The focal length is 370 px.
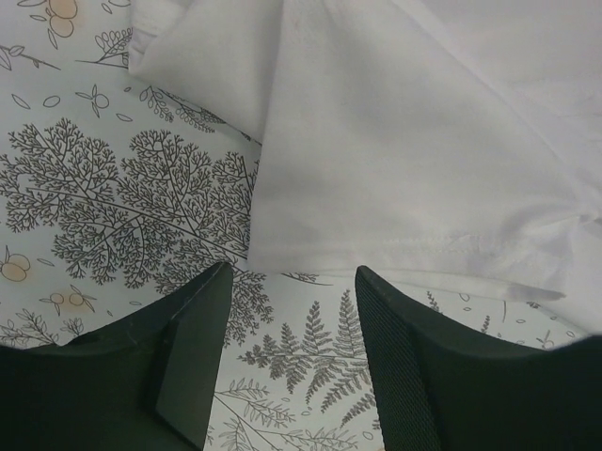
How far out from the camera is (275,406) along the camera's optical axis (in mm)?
217

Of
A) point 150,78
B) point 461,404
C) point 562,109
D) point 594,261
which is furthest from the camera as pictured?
point 594,261

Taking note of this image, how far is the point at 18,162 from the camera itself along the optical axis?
0.158 metres

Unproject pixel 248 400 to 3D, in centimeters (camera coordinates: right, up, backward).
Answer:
(-2.6, -10.0, -21.3)

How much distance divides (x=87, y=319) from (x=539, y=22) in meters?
0.257

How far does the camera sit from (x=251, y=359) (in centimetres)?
20.4

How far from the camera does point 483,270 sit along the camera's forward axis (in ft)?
0.661

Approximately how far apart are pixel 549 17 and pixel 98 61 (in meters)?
0.197

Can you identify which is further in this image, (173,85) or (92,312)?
(92,312)

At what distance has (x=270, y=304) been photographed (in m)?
0.194

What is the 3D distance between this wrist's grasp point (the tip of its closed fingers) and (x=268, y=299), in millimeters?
49

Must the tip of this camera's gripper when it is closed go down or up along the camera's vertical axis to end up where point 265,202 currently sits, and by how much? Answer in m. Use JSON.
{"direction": "up", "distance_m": 0.031}

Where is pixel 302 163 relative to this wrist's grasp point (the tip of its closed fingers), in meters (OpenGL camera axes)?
(0.005, 0.049, -0.022)

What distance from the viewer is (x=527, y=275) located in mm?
205

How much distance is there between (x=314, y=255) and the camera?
18.8cm

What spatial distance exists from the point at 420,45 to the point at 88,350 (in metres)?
0.168

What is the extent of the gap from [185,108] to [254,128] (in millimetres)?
31

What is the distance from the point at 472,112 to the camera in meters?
0.173

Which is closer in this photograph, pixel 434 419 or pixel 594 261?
pixel 434 419

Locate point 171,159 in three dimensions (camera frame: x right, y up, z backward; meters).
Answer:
(-0.055, 0.031, -0.165)

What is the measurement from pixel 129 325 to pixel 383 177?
13.3 cm

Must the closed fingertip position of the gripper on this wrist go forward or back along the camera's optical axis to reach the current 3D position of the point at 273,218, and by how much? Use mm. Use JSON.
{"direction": "forward", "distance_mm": 30}

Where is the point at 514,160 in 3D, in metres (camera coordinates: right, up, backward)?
(0.111, 0.034, -0.183)

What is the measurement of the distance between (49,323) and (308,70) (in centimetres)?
17.6

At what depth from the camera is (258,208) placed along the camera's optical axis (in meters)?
0.177

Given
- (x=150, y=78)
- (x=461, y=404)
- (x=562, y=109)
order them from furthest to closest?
(x=562, y=109), (x=150, y=78), (x=461, y=404)

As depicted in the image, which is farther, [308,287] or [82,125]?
[308,287]
